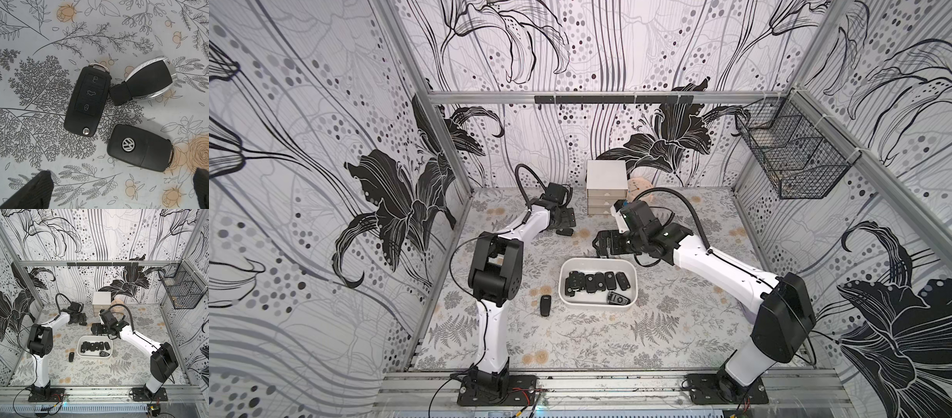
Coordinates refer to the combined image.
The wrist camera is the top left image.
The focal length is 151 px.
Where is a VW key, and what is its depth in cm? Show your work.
Location: (139, 147)
Edges: (110, 137), (172, 159)
Size in pixels = √((172 − 110)² + (159 − 137)²) = 66 px
Actual size ≈ 6.6 cm
Distance = focal length × actual size / size in pixels = 151 × 6.6 / 66 = 15.1 cm
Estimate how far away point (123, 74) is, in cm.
16.7
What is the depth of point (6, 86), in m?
0.155
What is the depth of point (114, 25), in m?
0.171
